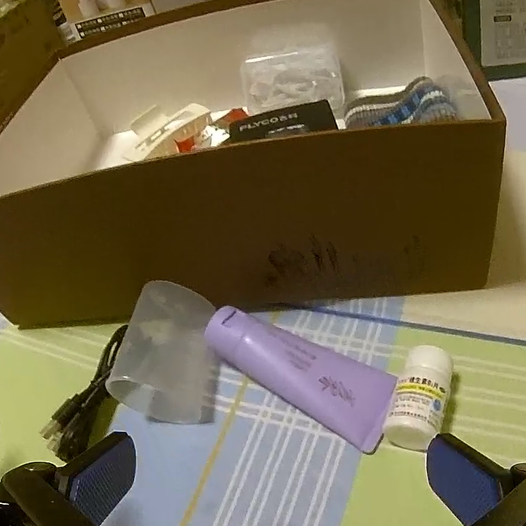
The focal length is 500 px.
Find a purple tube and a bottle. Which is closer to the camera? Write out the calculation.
Purple tube: pixel (347, 395), depth: about 25.2 cm
Bottle: pixel (414, 419), depth: about 22.2 cm
Compare the depths: 22.2 < 25.2
Closer: bottle
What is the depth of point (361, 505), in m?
0.227
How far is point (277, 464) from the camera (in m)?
0.249
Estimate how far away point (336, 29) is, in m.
0.377
